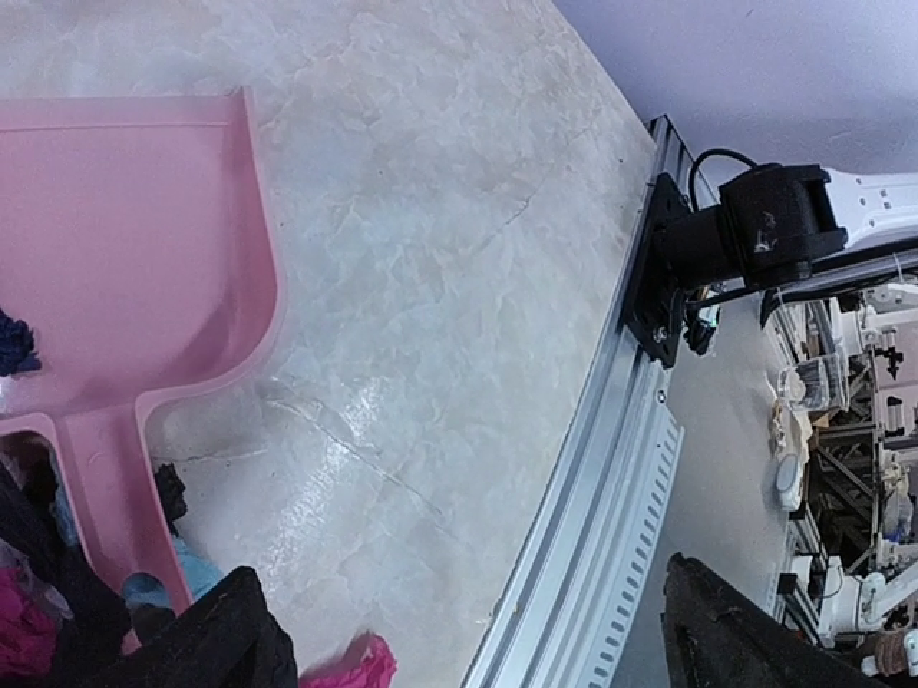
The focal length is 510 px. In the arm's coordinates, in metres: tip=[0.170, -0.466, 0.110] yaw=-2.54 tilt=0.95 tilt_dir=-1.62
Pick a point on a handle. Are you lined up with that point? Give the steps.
Handle: pixel (103, 462)
Where the gripper would land if lowered vertically: (284, 538)
Error right in the image ≈ -0.068 m
Error up in the image ≈ 0.025 m
Image right, in the arm's axes = (cos(yaw), sin(yaw)) = (cos(-2.54), sin(-2.54)) = (-0.824, -0.566)
Image up, in the arm's axes = (-sin(yaw), cos(yaw)) = (0.566, -0.824)
Move = error right · image right + error up · image up = -0.068 · (-0.824, -0.566) + 0.025 · (0.566, -0.824) = (0.070, 0.018) m
Goal = tip + move = (0.170, -0.466) + (0.070, 0.018) = (0.240, -0.448) m
Distance to move = √(0.070² + 0.018²) = 0.072 m
Lined up (within 0.02 m)? 0.072 ≥ 0.02, so no
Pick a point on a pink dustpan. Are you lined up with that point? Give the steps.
Pink dustpan: pixel (138, 268)
Where the gripper would land if lowered vertically: (284, 538)
Error right in the image ≈ -0.063 m
Error up in the image ≈ 0.092 m
Image right, in the arm's axes = (cos(yaw), sin(yaw)) = (cos(-2.54), sin(-2.54)) = (-0.824, -0.566)
Image up, in the arm's axes = (-sin(yaw), cos(yaw)) = (0.566, -0.824)
Move = error right · image right + error up · image up = -0.063 · (-0.824, -0.566) + 0.092 · (0.566, -0.824) = (0.104, -0.040) m
Goal = tip + move = (0.170, -0.466) + (0.104, -0.040) = (0.274, -0.506) m
Distance to move = √(0.104² + (-0.040)²) = 0.111 m
Lined up (within 0.02 m)? 0.111 ≥ 0.02, so no
